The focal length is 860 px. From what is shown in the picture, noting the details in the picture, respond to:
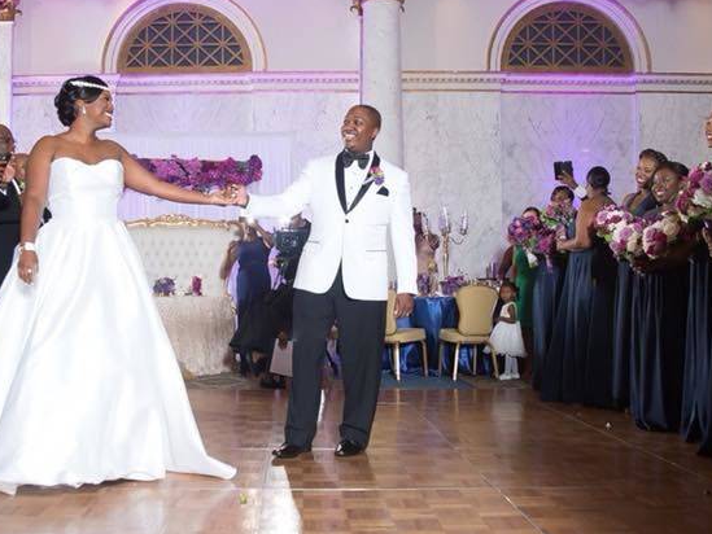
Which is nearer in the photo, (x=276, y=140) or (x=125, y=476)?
(x=125, y=476)

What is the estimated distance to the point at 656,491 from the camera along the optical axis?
3.80 metres

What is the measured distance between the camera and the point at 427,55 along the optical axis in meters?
12.1

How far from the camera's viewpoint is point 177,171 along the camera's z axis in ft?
34.4

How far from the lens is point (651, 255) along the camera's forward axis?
17.4ft

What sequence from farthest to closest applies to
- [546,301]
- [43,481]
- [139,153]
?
[139,153] → [546,301] → [43,481]

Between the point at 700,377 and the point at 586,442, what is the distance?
735 mm

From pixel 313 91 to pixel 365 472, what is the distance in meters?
8.51

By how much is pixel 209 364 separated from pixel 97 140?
472 cm

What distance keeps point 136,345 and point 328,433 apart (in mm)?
1906

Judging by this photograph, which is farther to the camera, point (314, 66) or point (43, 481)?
point (314, 66)

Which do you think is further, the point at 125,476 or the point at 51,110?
the point at 51,110

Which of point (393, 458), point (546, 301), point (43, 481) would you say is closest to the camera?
point (43, 481)

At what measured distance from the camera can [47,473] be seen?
346 centimetres

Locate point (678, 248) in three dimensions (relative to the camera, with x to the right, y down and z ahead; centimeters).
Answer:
(192, -11, 529)

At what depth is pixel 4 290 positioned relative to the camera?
3.83 m

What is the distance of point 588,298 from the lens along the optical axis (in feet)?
22.0

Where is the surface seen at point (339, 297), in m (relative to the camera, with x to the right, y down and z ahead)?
(-0.09, 0.16, 4.55)

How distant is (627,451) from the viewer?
4803mm

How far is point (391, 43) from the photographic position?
1138 centimetres

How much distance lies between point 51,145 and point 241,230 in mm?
4957

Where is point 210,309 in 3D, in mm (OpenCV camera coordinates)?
(-1487, 431, 8675)

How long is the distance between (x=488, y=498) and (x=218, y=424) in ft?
8.20
